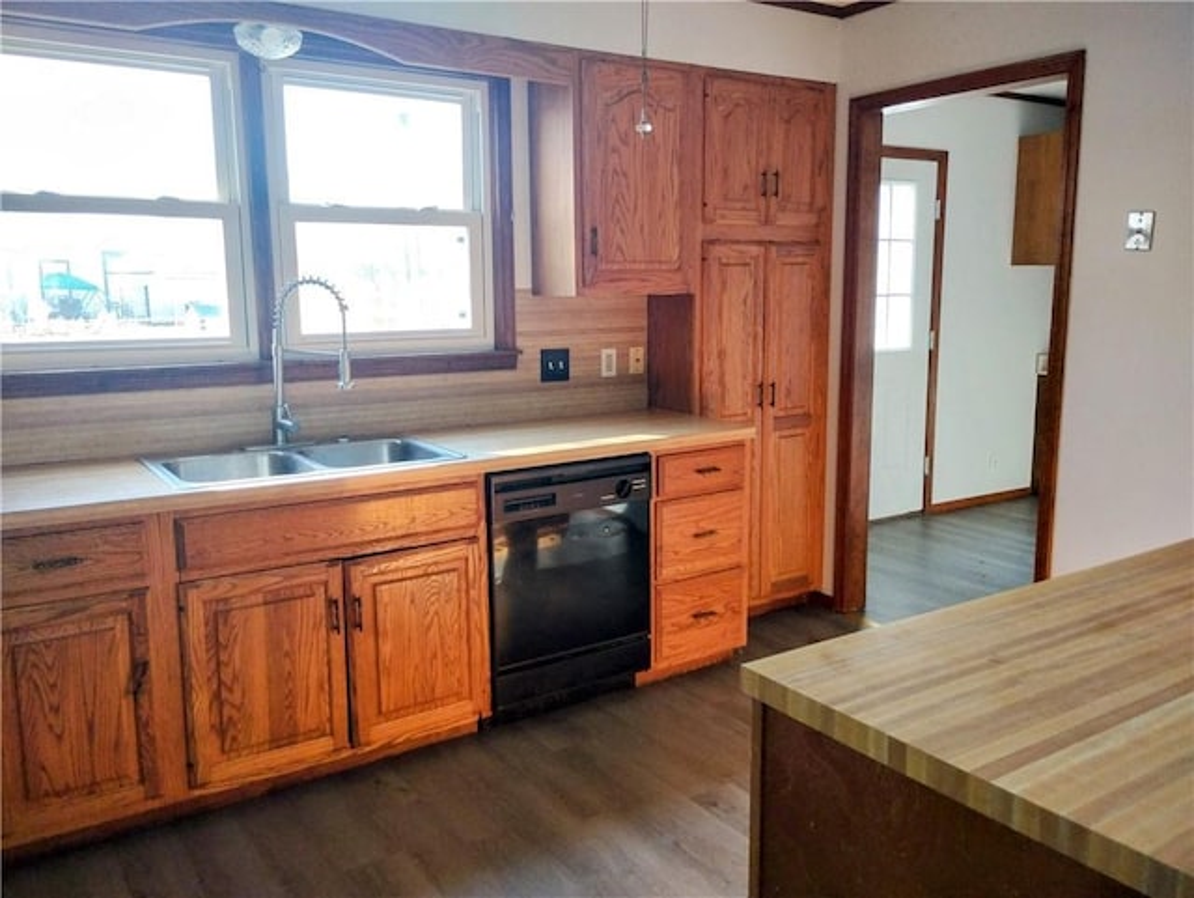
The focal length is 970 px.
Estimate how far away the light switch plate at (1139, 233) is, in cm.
293.6
